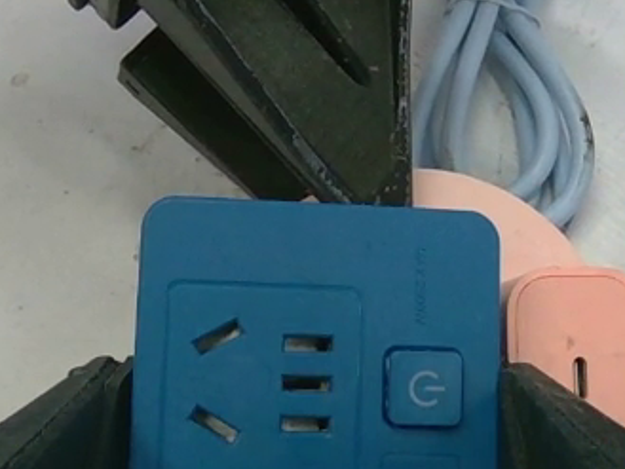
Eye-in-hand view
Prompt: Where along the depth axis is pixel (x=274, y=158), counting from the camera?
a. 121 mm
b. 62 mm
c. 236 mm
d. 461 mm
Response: c. 236 mm

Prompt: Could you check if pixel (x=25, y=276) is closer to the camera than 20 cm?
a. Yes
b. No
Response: b. No

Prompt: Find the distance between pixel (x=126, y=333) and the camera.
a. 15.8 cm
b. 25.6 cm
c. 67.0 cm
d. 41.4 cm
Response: b. 25.6 cm

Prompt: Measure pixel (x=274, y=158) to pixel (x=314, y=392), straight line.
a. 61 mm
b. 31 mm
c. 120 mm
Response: c. 120 mm

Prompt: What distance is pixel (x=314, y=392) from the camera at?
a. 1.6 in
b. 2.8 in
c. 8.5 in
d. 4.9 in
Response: d. 4.9 in

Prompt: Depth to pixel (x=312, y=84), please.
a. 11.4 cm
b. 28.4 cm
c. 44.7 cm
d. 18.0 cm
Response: d. 18.0 cm

